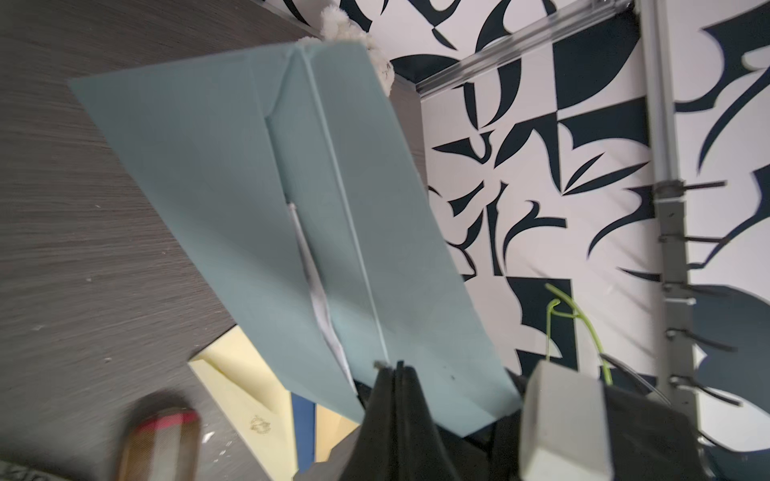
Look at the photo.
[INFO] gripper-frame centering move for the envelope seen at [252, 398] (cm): left: 16.4; down: 21.8
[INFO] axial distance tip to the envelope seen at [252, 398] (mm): 136
